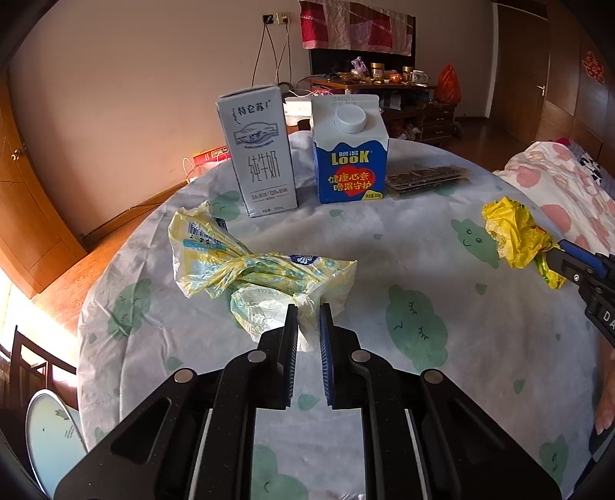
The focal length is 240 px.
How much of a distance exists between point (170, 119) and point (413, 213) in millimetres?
1473

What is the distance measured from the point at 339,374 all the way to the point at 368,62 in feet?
5.839

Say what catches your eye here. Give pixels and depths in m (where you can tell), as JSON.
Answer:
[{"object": "chair", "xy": [31, 369]}, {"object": "gray milk carton", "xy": [258, 154], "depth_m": 0.199}]

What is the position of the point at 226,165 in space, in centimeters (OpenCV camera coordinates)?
(-11.8, -12.6, 31.4)

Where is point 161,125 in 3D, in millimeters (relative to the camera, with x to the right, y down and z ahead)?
(-880, -763, 1074)

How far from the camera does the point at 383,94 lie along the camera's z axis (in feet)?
4.035

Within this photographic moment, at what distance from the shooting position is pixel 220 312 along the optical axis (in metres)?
0.173

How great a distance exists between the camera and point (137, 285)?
0.185 m

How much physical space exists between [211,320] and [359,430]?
132 mm

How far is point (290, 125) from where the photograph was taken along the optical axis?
1.083 meters

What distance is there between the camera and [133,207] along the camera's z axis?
51.06 inches

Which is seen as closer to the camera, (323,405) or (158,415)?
(158,415)

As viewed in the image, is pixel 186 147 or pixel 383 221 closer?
pixel 383 221

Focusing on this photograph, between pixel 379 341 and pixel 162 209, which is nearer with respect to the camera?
pixel 379 341

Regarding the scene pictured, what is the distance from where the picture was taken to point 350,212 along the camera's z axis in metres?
0.231

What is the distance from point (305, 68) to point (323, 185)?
4.868 ft

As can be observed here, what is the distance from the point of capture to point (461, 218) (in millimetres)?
214

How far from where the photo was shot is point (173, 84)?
3.089 ft
